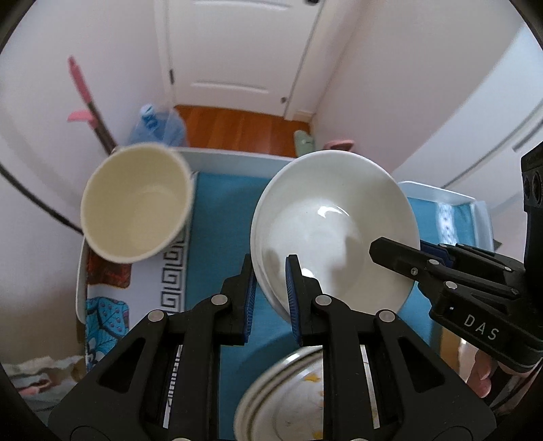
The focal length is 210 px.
quick check: the blue tablecloth at x=223, y=210 or the white bowl at x=325, y=217 closer to cam? Tell me briefly.
The white bowl, by the look of it.
Estimate the camera's range to the cream cup at x=135, y=207. Tell me briefly.
Roughly 184 millimetres from the viewpoint.
Is it the case that the surface at x=133, y=141 is closer to the camera than the surface at x=246, y=147?
Yes.
Please determine how far apart the surface at x=133, y=141 and the blue tablecloth at x=223, y=210 are. Tell me briefly.
Looks like 670 millimetres.
Work out how far the surface at x=444, y=194 is from the camera's viewpoint. Tell me briefly.
About 266 millimetres.
Tell me how far into the scene the surface at x=140, y=235 sits, measured from the camera. Tell me briefly.
It's about 177 millimetres away.
